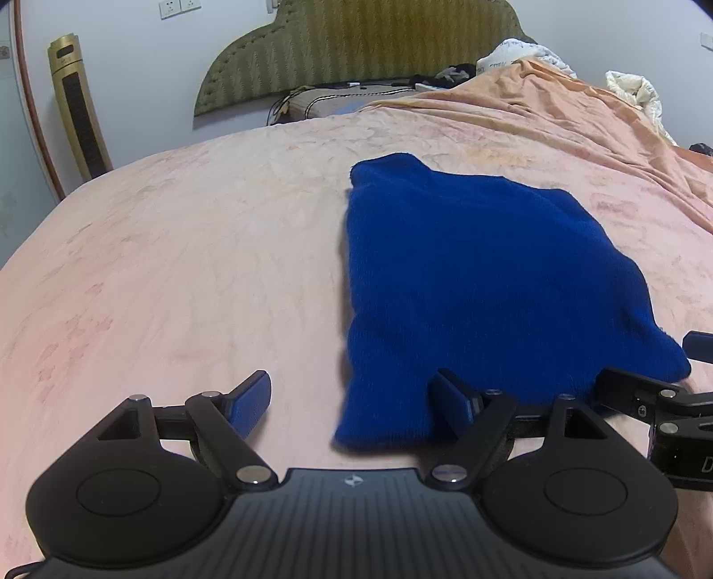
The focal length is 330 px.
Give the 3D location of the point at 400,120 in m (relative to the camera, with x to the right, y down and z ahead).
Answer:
(0.085, -0.336, 0.565)

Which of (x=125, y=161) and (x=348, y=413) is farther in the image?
(x=125, y=161)

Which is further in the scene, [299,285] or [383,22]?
[383,22]

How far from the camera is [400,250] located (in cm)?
20.4

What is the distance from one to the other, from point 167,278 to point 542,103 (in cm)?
76.5

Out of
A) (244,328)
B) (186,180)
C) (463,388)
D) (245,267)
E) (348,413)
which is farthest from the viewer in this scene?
(186,180)

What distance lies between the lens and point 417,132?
500 mm

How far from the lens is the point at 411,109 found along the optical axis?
602mm

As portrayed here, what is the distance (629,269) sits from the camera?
166 mm

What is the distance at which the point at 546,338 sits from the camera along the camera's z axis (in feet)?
0.507

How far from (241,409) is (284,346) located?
0.087 meters

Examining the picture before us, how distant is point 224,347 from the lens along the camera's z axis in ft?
0.653

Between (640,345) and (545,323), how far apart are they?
2.68 inches

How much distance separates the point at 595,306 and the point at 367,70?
57.19 inches

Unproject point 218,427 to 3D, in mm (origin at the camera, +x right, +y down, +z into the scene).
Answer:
(-36, 34, 78)

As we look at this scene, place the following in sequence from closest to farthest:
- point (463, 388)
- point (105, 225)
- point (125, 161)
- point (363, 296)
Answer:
point (463, 388)
point (363, 296)
point (105, 225)
point (125, 161)

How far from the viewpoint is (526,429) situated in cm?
9.1

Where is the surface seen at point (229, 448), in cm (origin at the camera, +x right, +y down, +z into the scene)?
(-3.0, 3.5, 6.9)

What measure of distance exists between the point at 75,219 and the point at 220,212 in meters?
0.326

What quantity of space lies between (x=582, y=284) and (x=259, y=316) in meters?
0.211

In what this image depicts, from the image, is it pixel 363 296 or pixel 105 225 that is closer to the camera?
pixel 363 296

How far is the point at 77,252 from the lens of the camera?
0.314 metres

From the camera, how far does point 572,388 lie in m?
0.130
